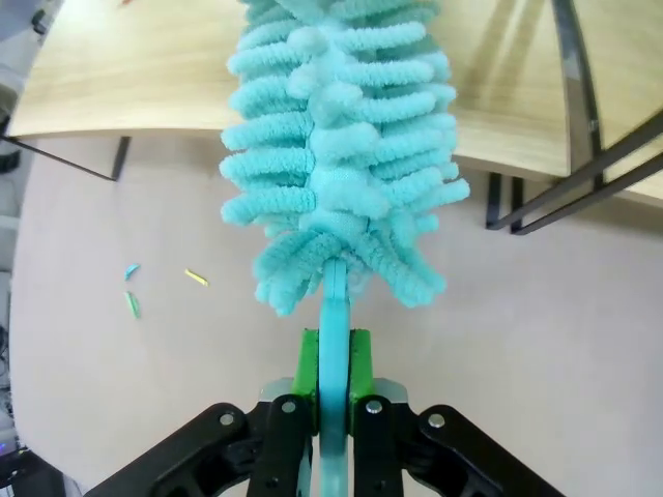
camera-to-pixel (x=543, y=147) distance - 159 mm.
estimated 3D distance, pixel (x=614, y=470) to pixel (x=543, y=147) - 359 mm.
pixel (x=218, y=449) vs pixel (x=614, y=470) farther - Pixel (x=614, y=470).
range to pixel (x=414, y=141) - 101 mm.
